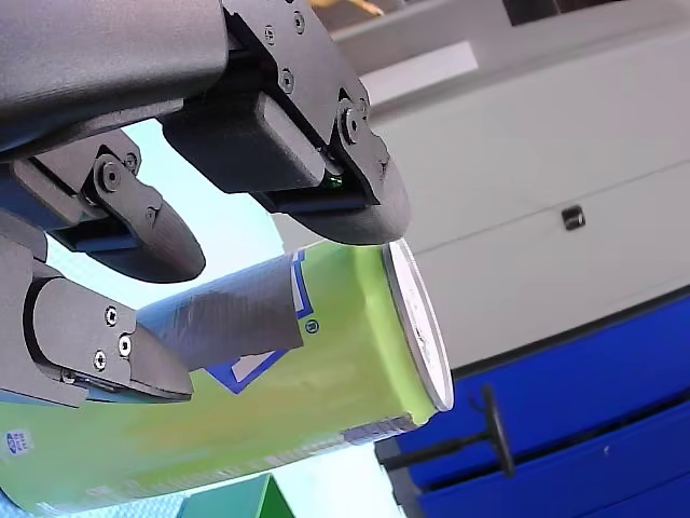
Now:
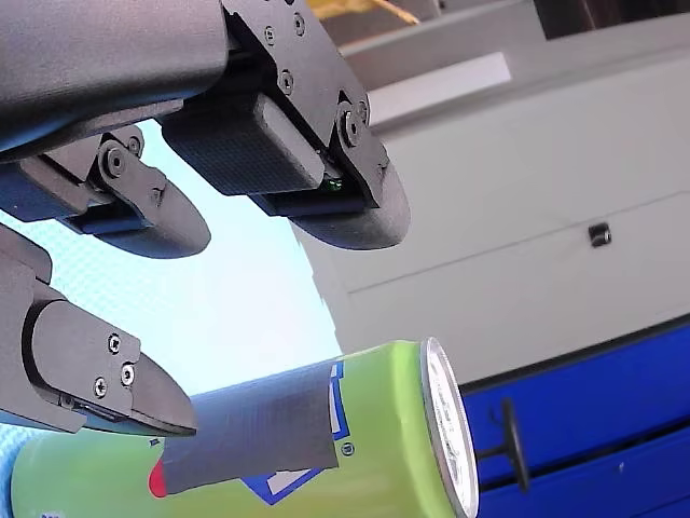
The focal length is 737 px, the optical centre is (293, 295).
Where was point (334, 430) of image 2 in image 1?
[297, 308]
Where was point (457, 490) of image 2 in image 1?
[430, 372]
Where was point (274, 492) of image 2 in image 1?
[239, 379]
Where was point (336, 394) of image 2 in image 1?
[298, 274]
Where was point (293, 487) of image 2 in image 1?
[258, 371]
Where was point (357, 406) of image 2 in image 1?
[319, 283]
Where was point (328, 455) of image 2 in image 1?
[292, 335]
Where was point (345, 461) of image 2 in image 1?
[310, 339]
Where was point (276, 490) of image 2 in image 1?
[241, 377]
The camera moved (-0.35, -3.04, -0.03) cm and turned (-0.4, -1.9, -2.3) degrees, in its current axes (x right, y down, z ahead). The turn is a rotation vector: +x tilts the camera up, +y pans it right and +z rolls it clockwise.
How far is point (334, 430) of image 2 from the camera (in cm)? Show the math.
Same point in image 1: (297, 308)
Lens distortion: small
With the camera's turn undone = (297, 308) rotated by (0.4, 1.9, 2.3) degrees = (321, 304)
Shift in y = 304 − 430 = -126 px
Pixels from centre = 304 − 295 = 9 px
Depth = (focal length × move down − pixels from centre × move ahead) / shift = (737 × (-3.04) − 9 × (-0.03)) / (-126) = (-2240.48 − (-0.27)) / (-126) = -2240.21 / (-126) = 17.8 cm
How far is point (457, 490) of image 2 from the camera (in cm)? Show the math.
Same point in image 1: (430, 372)
Lens distortion: too large to triangulate
Depth ≈ 17.1 cm
